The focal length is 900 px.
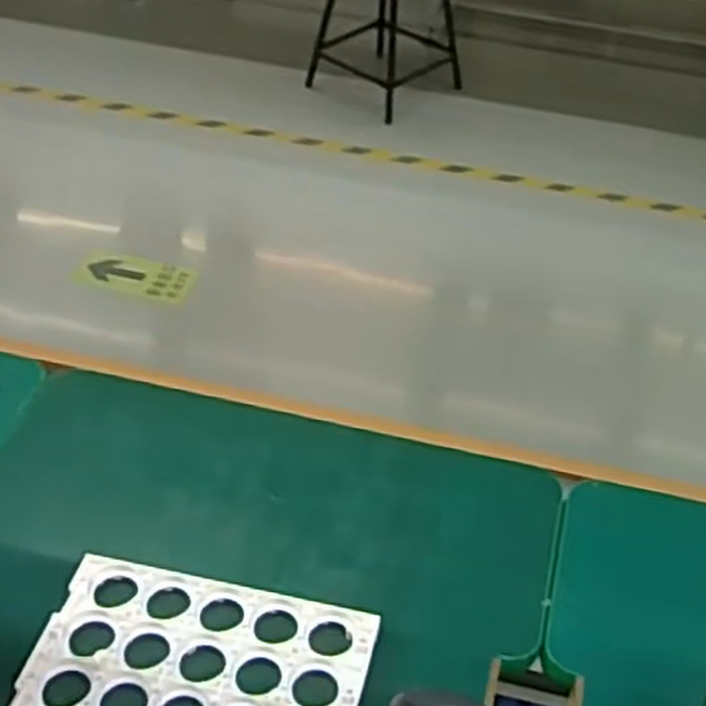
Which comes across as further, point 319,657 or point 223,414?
point 223,414

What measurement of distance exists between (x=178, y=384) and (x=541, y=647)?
1.327ft

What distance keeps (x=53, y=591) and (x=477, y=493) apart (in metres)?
0.366

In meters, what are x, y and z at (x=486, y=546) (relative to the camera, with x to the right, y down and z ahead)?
(0.116, 0.170, 0.757)

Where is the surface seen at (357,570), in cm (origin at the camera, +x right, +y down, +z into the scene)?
(0.4, 18.2, 72.8)

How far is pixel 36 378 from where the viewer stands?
900 millimetres

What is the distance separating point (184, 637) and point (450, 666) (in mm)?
201

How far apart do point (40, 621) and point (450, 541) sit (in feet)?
1.092

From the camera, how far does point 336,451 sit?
0.822m

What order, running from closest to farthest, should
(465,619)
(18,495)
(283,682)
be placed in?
(283,682) → (465,619) → (18,495)

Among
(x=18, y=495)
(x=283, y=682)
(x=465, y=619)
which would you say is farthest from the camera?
(x=18, y=495)

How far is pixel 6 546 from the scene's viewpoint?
28.96 inches

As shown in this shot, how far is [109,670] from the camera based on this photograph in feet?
2.058

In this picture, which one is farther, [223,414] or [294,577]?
[223,414]

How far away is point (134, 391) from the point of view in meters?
0.852

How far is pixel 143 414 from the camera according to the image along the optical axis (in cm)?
82.4

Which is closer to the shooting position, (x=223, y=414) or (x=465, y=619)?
(x=465, y=619)

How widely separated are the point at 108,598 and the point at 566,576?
1.218ft

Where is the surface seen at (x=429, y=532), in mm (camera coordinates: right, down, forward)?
(67, 159, 764)

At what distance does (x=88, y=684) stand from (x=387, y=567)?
0.249m

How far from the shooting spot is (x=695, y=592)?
749mm

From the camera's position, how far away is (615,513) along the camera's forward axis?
2.589ft

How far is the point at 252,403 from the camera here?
2.754 feet
